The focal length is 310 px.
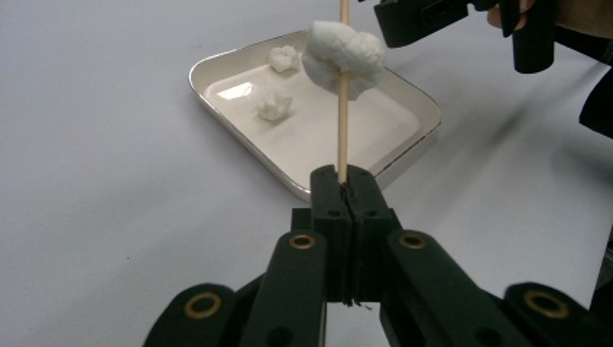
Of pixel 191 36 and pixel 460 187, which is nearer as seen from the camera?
pixel 460 187

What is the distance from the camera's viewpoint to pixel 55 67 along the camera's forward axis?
0.735ft

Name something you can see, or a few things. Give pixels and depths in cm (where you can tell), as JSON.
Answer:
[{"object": "white marshmallow", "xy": [343, 55], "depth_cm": 10.6}, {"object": "thin wooden skewer", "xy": [343, 142]}]

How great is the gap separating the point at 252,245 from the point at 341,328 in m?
0.060

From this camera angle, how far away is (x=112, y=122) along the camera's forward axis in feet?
0.659

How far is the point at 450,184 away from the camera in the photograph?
21.9 cm

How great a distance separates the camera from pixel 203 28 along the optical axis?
294 mm

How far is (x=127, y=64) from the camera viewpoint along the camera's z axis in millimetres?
241

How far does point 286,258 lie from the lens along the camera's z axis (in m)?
0.066

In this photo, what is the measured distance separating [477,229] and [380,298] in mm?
149

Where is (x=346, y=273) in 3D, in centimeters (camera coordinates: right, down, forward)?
(1.0, 2.6, 8.0)

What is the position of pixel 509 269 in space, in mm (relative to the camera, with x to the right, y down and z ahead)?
(119, 56, 182)

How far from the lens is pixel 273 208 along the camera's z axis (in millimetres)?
181

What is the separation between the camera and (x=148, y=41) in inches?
10.42

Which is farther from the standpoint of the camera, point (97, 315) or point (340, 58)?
point (97, 315)

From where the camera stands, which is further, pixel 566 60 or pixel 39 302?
pixel 566 60

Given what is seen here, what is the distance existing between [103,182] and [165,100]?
7.7cm

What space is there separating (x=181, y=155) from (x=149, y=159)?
0.018m
